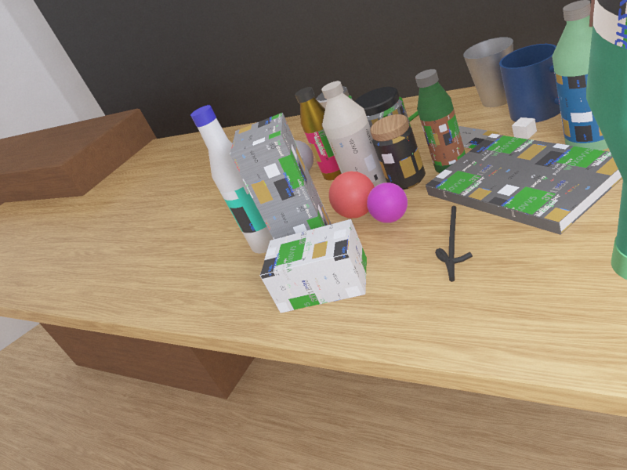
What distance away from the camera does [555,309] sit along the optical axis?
0.546m

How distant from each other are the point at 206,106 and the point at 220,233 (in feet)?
0.863

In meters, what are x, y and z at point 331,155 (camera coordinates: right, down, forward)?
(0.030, -0.135, 0.931)

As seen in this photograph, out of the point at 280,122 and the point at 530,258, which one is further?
the point at 280,122

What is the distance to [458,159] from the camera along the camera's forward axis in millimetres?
816

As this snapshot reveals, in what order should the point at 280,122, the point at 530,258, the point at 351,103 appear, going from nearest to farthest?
1. the point at 530,258
2. the point at 280,122
3. the point at 351,103

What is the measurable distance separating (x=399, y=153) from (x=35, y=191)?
1.149m

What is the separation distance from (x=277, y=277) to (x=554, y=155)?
403 millimetres

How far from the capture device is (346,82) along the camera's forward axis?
140.9cm

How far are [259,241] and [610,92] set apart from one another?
636mm

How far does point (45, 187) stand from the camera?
1.481 m

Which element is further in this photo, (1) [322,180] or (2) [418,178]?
(1) [322,180]

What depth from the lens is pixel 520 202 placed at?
67.6cm

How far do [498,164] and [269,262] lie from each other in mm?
350

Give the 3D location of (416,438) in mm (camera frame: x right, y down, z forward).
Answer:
(275, 542, 1460)

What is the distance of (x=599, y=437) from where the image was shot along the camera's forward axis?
4.205 ft

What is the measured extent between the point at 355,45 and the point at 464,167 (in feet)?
2.165

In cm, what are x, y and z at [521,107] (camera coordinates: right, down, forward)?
(32.4, -19.8, 85.1)

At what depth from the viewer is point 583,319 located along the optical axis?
524mm

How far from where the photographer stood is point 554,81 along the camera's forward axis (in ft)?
2.699

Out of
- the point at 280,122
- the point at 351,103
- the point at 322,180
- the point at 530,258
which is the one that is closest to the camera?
the point at 530,258

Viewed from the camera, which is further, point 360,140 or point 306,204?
point 360,140

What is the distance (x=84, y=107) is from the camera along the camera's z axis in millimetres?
2683
